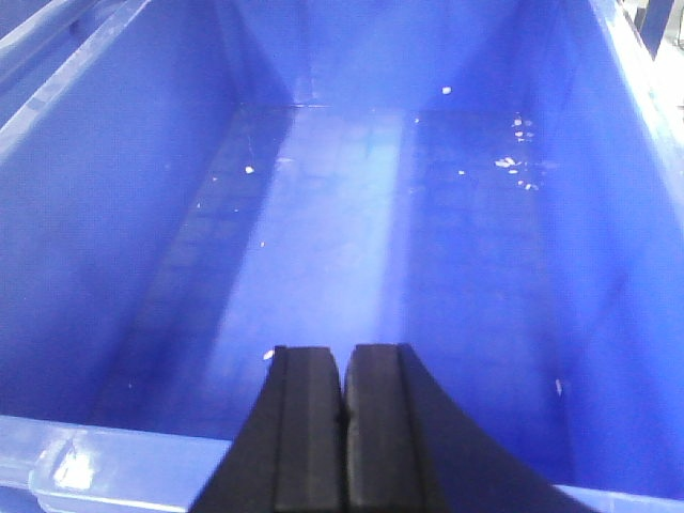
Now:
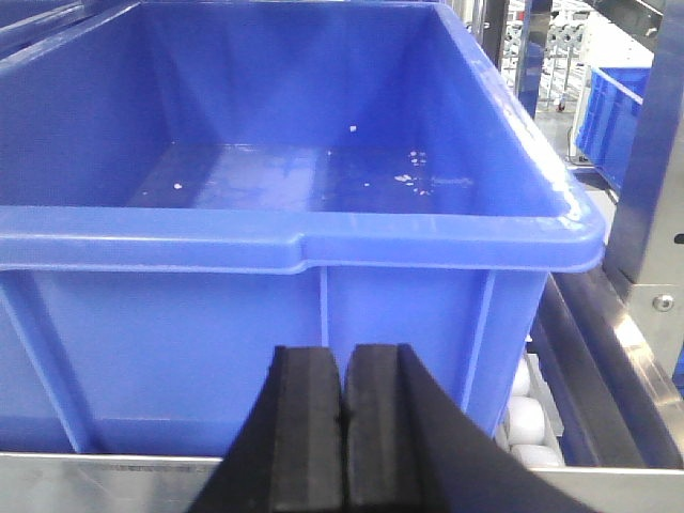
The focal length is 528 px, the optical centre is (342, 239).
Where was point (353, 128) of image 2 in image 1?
[446, 90]
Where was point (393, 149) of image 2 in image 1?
[493, 115]
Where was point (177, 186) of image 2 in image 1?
[249, 170]
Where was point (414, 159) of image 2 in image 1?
[518, 132]
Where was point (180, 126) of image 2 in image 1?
[248, 85]
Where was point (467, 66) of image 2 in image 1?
[626, 92]
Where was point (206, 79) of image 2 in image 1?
[278, 34]
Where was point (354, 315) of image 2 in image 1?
out of view
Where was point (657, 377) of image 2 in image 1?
out of view
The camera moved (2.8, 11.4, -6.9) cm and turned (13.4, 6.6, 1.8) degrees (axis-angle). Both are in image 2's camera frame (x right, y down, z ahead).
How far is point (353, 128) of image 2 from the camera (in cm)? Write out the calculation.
In image 1: (446, 90)
Lens distortion: small
Without the rotation = (446, 90) rotated by (-13.4, -6.6, -1.8) degrees = (378, 217)
Shift in y = 217 - 128 = 89 px
Pixels from centre = 217 - 239 = -22 px
Depth = (focal length · move down - pixels from centre · move ahead) / shift = (528 · 11.4 - (-22) · (-6.9)) / 89 = (6019.2 - 151.8) / 89 = 5867.4 / 89 = 65.9 cm
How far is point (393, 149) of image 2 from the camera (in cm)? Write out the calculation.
In image 1: (493, 115)
Lens distortion: small
Without the rotation = (493, 115) rotated by (-13.4, -6.6, -1.8) degrees = (424, 239)
Shift in y = 239 - 149 = 90 px
Pixels from centre = 239 - 239 = 0 px
Depth = (focal length · move down - pixels from centre · move ahead) / shift = (528 · 11.4 - 0 · (-6.9)) / 90 = (6019.2 - 0) / 90 = 6019.2 / 90 = 66.9 cm
